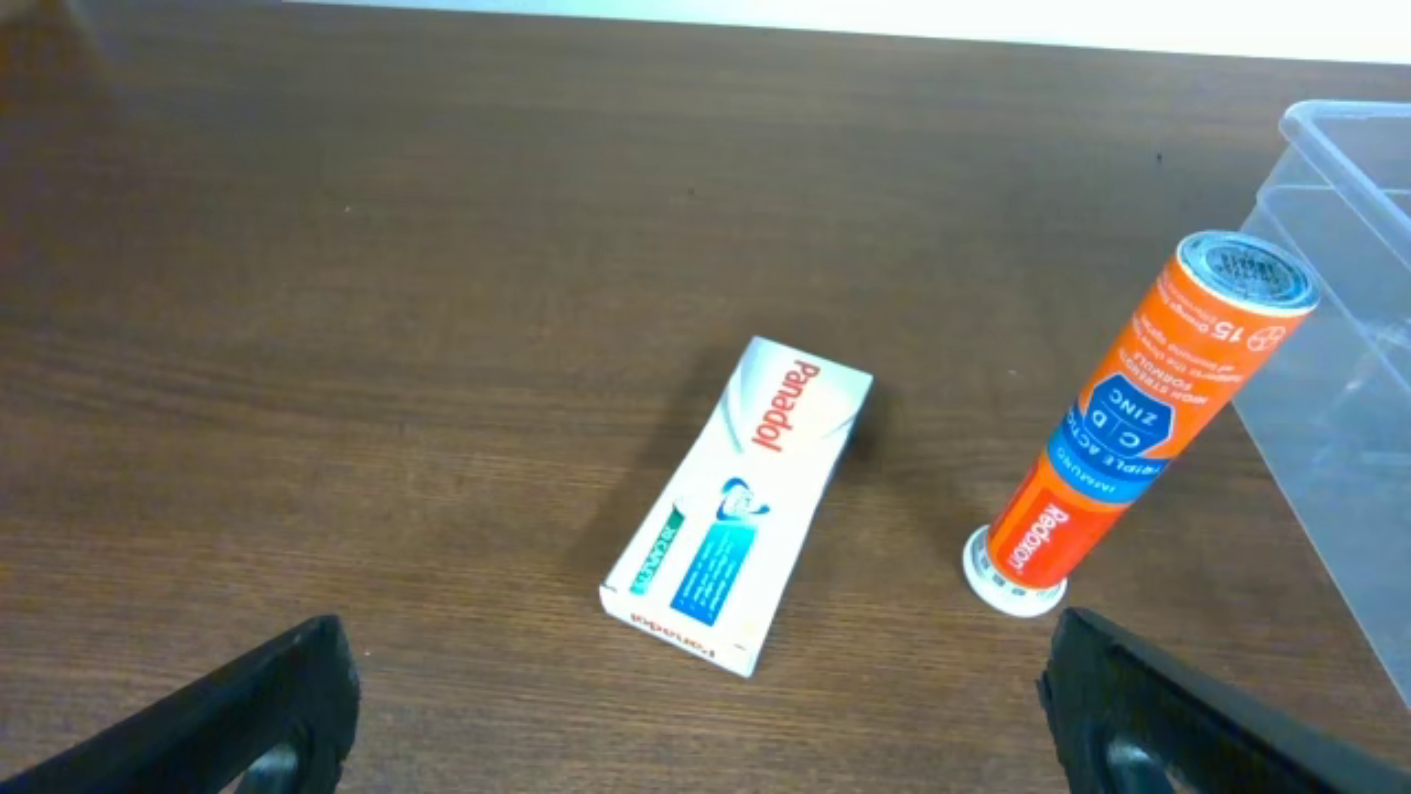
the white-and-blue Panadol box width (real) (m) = 0.046
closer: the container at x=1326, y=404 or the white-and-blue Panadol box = white-and-blue Panadol box
